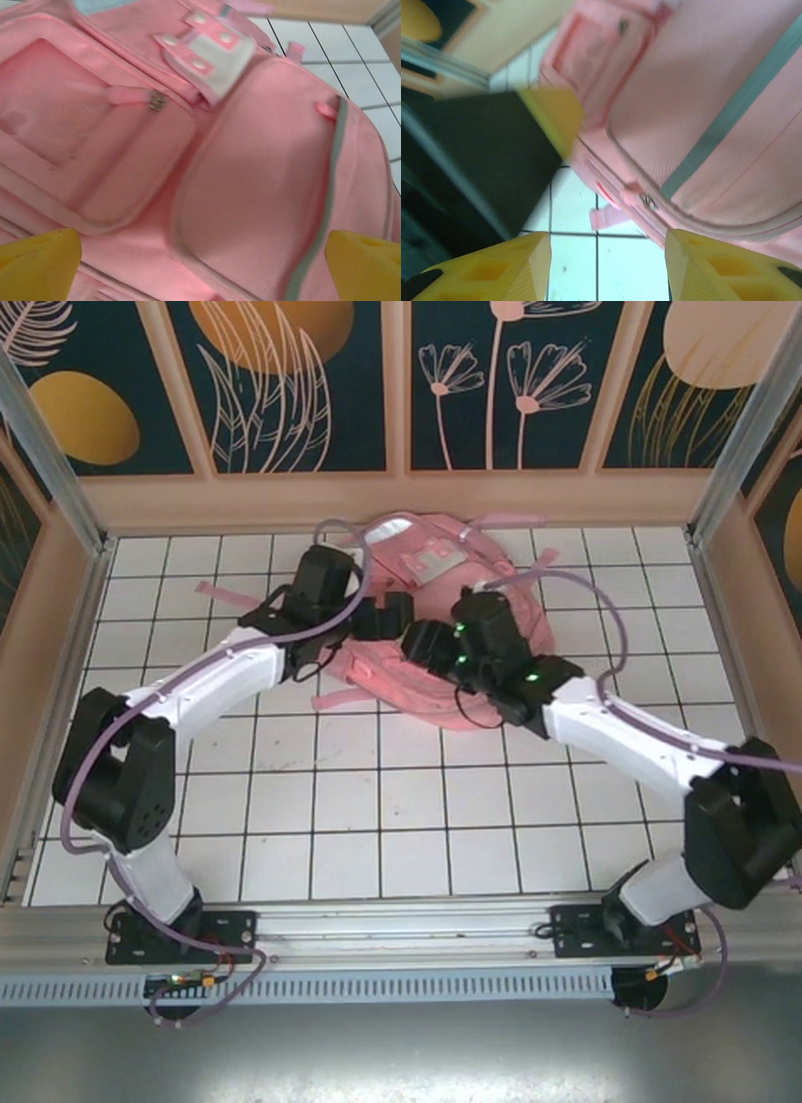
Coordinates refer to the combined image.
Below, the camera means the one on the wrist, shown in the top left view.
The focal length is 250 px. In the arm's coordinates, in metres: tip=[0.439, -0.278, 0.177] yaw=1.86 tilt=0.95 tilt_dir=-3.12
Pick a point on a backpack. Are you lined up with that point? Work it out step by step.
Backpack: at (250, 188)
Going straight down, the gripper lands at: (165, 251)
Error right in the picture ≈ 0.057 m
Error up in the picture ≈ 0.042 m
Picture right, in the arm's axes = (cos(yaw), sin(yaw)) = (cos(1.86), sin(1.86)) = (-0.285, 0.958)
Picture up, in the arm's axes = (-sin(yaw), cos(yaw)) = (-0.958, -0.285)
Move = error right × picture right + error up × picture up = 0.057 × (-0.285, 0.958) + 0.042 × (-0.958, -0.285) = (-0.056, 0.043) m
New position = tip + move = (0.439, -0.278) + (-0.056, 0.043) = (0.383, -0.235) m
Length of the move = √((-0.056)² + 0.043²) = 0.071 m
Lined up (within 0.02 m)? 0.071 ≥ 0.02, so no
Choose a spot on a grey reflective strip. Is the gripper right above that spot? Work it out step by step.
Grey reflective strip: at (332, 169)
Going straight down, the gripper lands at: (165, 251)
Error right in the picture ≈ 0.127 m
Error up in the picture ≈ 0.062 m
Picture right, in the arm's axes = (cos(yaw), sin(yaw)) = (cos(1.86), sin(1.86)) = (-0.285, 0.958)
Picture up, in the arm's axes = (-sin(yaw), cos(yaw)) = (-0.958, -0.285)
Move = error right × picture right + error up × picture up = 0.127 × (-0.285, 0.958) + 0.062 × (-0.958, -0.285) = (-0.096, 0.104) m
New position = tip + move = (0.439, -0.278) + (-0.096, 0.104) = (0.343, -0.174) m
Length of the move = √((-0.096)² + 0.104²) = 0.142 m
Lined up (within 0.02 m)? 0.142 ≥ 0.02, so no
